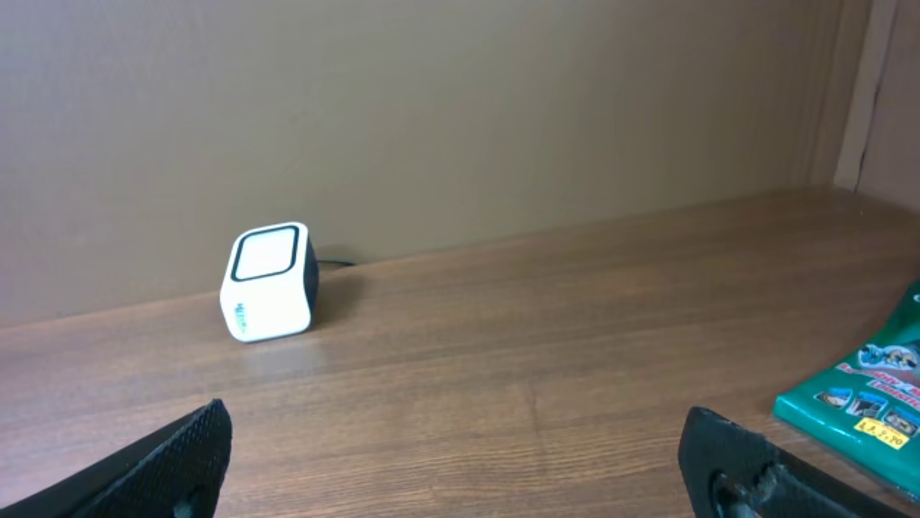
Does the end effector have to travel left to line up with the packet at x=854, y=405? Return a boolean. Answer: False
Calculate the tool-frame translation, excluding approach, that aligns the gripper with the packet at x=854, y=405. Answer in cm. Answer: It's 24.6 centimetres to the right and 13.1 centimetres down in the gripper's frame.
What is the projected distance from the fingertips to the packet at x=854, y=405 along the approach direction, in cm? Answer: 15.2 centimetres ahead.
